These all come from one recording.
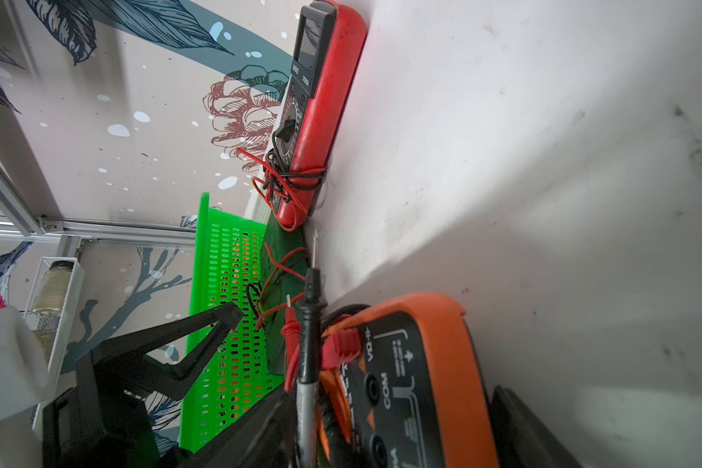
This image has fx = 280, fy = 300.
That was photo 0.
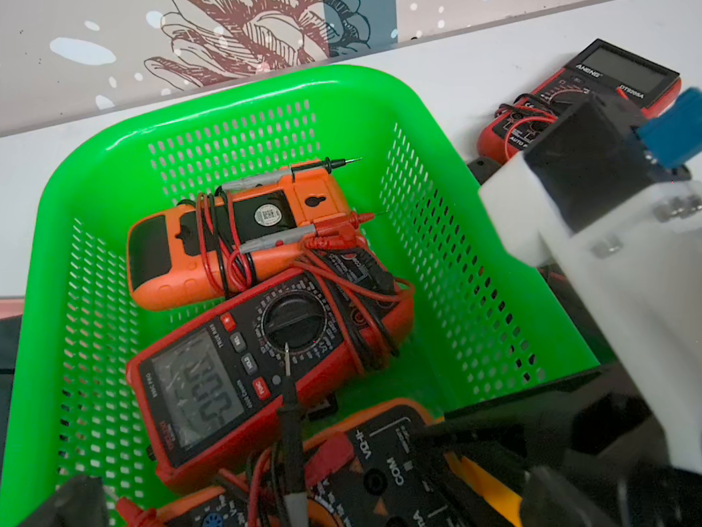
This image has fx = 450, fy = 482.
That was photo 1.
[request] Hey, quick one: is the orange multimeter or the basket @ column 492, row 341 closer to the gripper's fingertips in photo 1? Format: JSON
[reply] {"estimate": "basket"}
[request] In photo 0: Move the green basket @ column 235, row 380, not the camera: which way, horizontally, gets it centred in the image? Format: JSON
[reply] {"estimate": "right"}
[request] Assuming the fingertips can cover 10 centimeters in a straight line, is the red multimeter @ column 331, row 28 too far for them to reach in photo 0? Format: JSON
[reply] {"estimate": true}
